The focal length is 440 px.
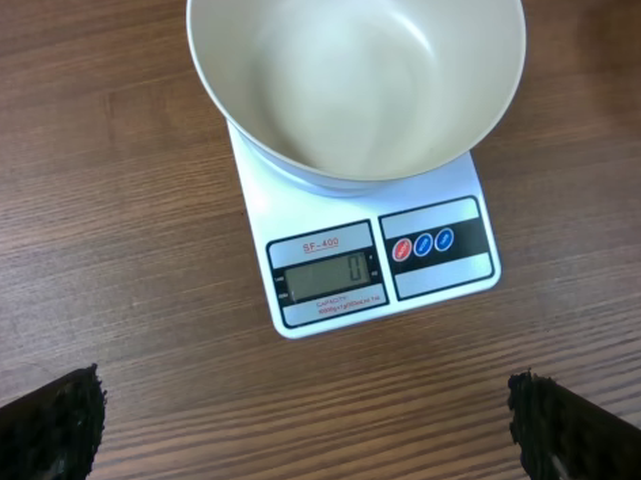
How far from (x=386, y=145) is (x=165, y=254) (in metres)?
0.16

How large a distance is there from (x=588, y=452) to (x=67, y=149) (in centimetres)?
32.4

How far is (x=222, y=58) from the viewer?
23.6 cm

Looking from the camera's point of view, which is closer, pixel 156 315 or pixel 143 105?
pixel 156 315

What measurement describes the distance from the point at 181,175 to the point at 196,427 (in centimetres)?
16.4

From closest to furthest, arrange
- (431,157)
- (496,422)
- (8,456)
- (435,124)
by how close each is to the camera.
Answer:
(8,456) → (431,157) → (435,124) → (496,422)

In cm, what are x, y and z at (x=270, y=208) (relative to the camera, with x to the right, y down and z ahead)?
(-3.1, -2.0, 27.6)

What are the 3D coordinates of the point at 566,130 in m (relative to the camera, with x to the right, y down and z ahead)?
(0.184, -0.081, 0.327)

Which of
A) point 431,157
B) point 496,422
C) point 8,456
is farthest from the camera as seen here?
point 496,422

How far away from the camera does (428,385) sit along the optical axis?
0.944 ft

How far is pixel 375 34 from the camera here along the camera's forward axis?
0.934 ft

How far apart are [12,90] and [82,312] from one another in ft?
0.53

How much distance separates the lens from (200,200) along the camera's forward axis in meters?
0.30

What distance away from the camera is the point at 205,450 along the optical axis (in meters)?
0.27

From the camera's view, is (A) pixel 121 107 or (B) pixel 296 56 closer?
(B) pixel 296 56

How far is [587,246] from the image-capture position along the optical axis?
31.3 centimetres

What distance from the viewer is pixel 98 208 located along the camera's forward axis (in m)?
0.29

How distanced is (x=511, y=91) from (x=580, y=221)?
0.15 meters

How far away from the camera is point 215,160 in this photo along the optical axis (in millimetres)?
302

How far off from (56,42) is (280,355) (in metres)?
0.27

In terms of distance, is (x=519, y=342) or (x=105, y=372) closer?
(x=105, y=372)

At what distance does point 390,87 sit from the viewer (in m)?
0.28

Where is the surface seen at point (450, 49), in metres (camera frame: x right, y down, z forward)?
(0.079, -0.117, 0.269)
